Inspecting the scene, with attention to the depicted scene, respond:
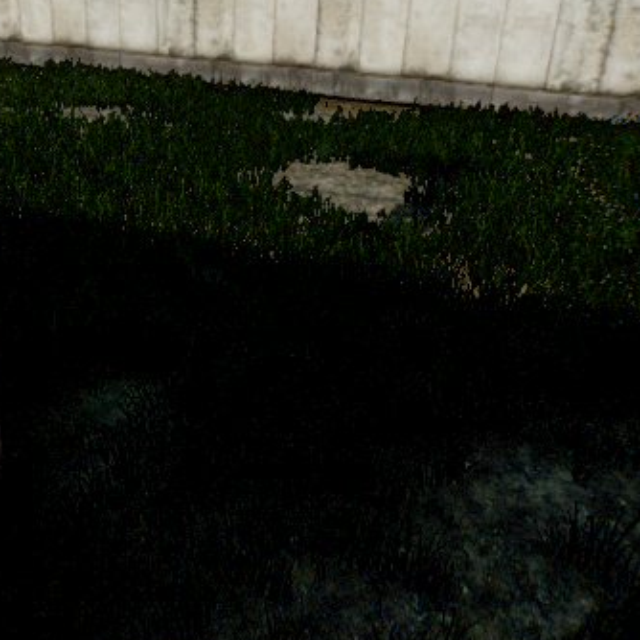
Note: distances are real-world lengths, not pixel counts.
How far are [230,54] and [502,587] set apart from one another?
16.1 m

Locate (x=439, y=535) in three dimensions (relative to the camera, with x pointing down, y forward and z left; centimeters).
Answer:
(128, 416, -72)

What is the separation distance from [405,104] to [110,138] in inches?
374

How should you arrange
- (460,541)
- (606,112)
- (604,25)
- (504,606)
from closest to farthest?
1. (504,606)
2. (460,541)
3. (604,25)
4. (606,112)

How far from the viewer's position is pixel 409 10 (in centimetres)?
1506

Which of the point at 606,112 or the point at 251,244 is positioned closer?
the point at 251,244

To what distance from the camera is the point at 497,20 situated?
14752mm

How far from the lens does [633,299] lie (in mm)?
6529

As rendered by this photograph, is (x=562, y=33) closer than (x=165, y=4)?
Yes

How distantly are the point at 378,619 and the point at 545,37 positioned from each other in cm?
1504

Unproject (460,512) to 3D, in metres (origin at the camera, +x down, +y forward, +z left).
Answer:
(1.19, 4.34, -0.89)

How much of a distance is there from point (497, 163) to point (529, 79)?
5921mm

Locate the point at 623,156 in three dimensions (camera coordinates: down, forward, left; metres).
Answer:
(-2.97, 10.96, -5.40)

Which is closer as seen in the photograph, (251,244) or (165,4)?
(251,244)

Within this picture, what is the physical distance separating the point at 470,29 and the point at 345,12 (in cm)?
330

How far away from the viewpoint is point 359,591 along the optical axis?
12.4 feet

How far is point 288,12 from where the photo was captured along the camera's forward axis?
619 inches

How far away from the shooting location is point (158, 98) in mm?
13938

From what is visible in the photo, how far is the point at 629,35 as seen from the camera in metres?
14.3

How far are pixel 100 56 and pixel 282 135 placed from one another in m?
9.20

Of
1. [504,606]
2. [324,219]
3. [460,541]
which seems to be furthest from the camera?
[324,219]

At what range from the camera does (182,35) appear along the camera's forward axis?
16.7 meters

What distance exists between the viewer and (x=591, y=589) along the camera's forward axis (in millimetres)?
3963
